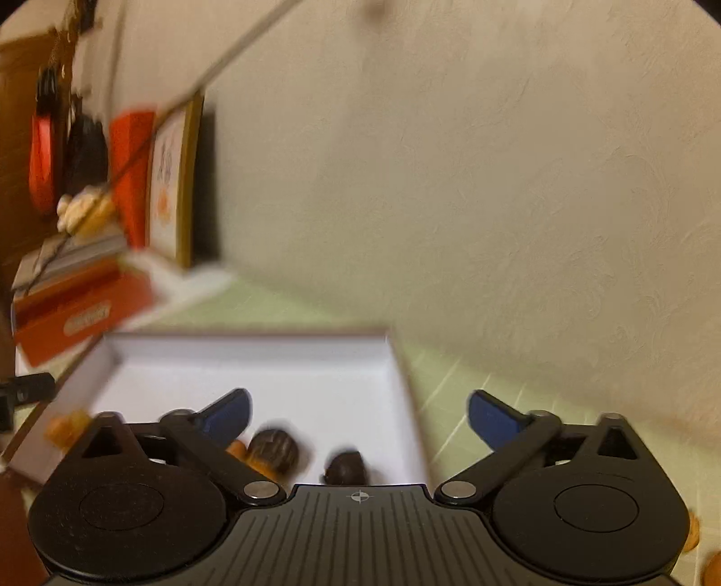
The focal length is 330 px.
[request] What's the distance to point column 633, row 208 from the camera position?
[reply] I'd estimate 21 centimetres.
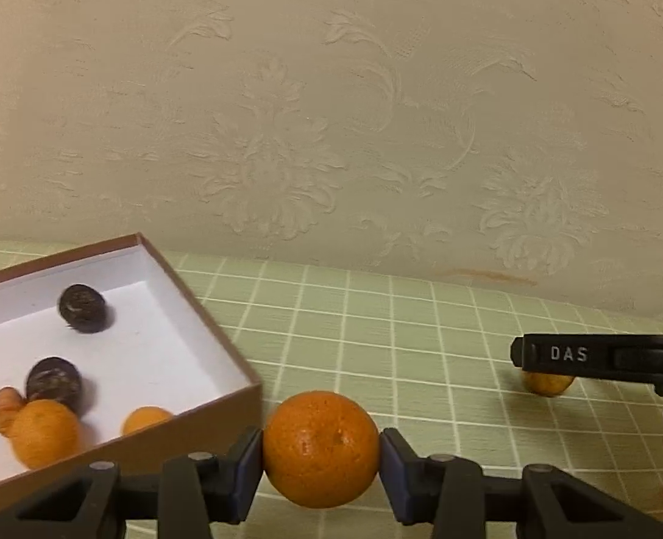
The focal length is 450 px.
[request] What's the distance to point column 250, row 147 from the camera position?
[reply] I'd estimate 40 centimetres.
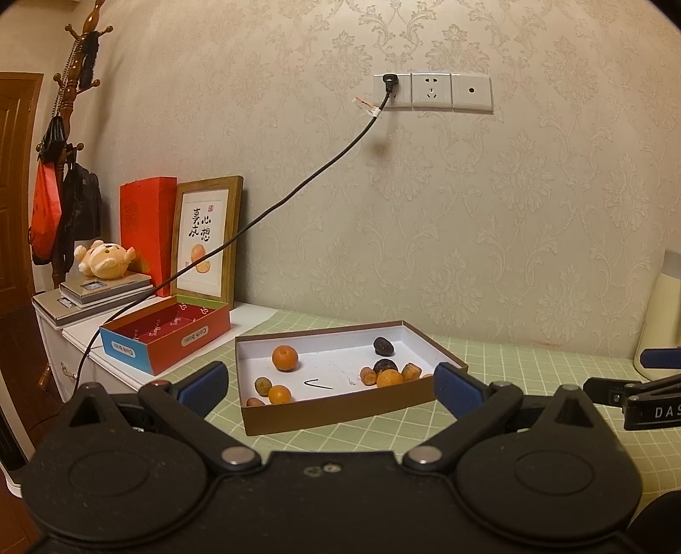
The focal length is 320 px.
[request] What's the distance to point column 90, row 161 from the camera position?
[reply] I'd estimate 113 centimetres.
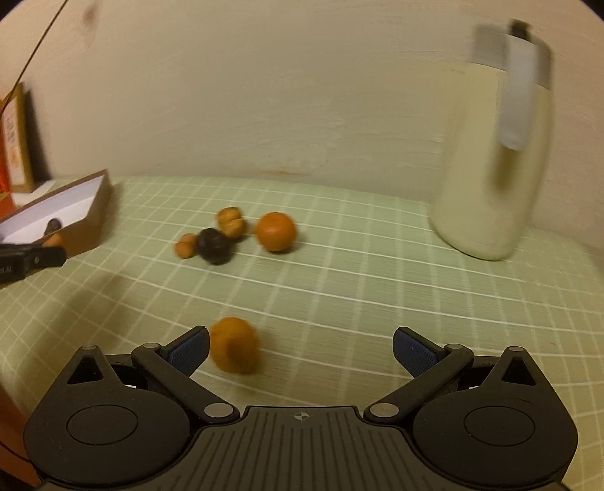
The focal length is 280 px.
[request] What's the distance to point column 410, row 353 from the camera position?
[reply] I'd estimate 11 centimetres.
